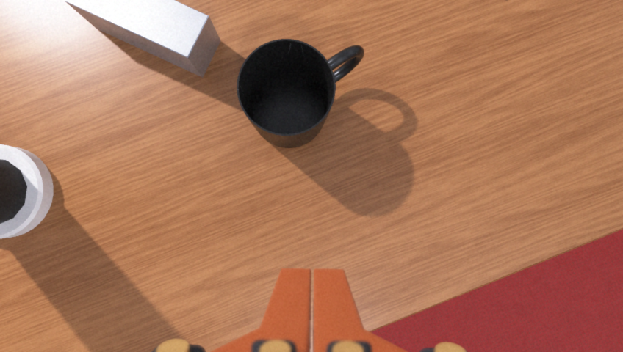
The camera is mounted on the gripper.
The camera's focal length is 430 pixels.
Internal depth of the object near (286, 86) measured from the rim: 9.0 cm
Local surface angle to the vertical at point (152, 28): 90 degrees
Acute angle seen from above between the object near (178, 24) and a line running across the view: 25 degrees
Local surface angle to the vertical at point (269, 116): 90 degrees
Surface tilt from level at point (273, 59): 89 degrees
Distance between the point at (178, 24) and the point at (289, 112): 13.0 cm
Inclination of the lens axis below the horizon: 86 degrees
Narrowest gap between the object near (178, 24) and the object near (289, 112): 5.5 cm
